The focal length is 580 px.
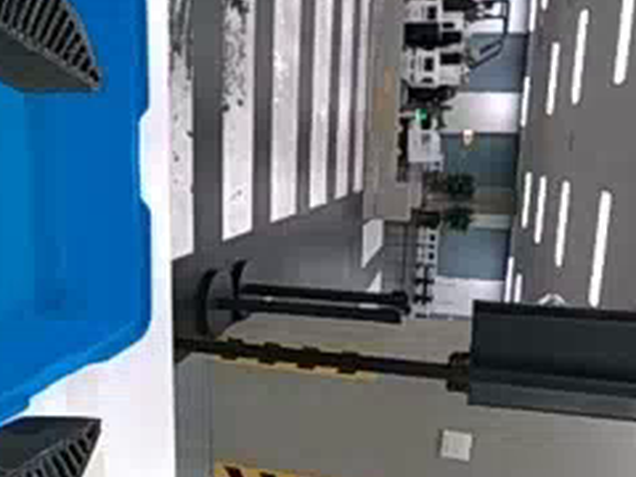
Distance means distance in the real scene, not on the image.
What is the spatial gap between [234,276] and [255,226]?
0.388 meters

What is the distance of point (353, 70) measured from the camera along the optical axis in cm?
585.7

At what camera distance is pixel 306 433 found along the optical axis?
106.20 inches

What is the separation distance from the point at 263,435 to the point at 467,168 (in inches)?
405.20

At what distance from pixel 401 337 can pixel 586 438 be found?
926mm

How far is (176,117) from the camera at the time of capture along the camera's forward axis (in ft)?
7.531

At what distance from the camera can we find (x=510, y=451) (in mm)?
2473

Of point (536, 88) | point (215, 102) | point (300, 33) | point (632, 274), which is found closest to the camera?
point (215, 102)

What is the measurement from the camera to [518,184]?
1193.7 centimetres

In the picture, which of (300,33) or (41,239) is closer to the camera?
(41,239)

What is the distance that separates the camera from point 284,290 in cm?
296.2

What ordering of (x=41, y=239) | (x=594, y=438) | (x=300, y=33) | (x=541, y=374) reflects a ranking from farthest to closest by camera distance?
(x=300, y=33) → (x=594, y=438) → (x=541, y=374) → (x=41, y=239)

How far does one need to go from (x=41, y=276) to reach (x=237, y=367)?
233.0 centimetres

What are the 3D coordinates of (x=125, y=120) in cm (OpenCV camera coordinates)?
(-16.5, -10.1, 49.1)

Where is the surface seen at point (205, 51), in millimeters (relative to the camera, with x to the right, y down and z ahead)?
(-491, -812, 2506)

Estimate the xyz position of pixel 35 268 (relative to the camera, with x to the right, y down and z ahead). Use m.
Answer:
(-0.242, 0.026, 0.485)

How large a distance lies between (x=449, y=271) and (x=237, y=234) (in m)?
10.103

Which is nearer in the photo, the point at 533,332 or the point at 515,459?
the point at 533,332

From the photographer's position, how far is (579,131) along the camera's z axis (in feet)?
25.243

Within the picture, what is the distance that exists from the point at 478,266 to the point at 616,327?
432.71 inches

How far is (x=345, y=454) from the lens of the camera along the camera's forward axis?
266.2 cm

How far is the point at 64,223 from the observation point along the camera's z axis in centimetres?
50.4

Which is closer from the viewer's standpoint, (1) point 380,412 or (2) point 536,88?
(1) point 380,412
